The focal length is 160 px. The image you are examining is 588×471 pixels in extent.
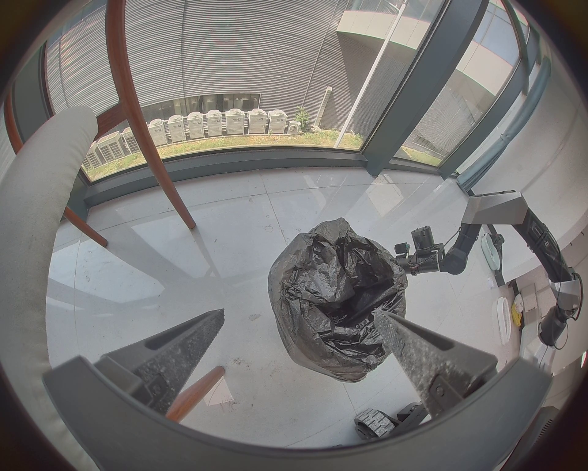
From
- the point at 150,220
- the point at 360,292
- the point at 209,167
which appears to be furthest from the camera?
the point at 209,167

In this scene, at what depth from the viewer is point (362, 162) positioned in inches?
33.16

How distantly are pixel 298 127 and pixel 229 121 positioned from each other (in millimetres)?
301

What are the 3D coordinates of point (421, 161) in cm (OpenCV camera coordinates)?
(122.1, -70.8, 118.6)

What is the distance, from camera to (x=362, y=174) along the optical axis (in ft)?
2.769

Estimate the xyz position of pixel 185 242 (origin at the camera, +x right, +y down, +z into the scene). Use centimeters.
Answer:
(-32.9, 2.1, 42.8)

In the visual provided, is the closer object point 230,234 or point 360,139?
point 230,234

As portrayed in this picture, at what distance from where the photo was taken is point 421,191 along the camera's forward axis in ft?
3.284

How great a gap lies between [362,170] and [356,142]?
0.166m

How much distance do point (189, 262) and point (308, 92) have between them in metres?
0.743

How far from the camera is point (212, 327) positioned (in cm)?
8.0

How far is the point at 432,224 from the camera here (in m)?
0.839

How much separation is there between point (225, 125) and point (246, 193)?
292 mm

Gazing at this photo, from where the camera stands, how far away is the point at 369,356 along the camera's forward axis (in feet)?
0.589

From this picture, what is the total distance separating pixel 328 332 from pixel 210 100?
72.8 centimetres

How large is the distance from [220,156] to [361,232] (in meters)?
0.657

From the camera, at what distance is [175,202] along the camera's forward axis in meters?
0.330

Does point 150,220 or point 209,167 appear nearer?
point 150,220

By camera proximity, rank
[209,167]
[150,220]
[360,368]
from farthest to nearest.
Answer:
[209,167], [150,220], [360,368]

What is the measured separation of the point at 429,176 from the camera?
1.265 m

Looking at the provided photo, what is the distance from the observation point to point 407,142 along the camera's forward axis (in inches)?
35.80

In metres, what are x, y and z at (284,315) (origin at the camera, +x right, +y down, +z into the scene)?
(-0.012, 0.104, 0.195)

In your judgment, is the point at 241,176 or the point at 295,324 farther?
the point at 241,176
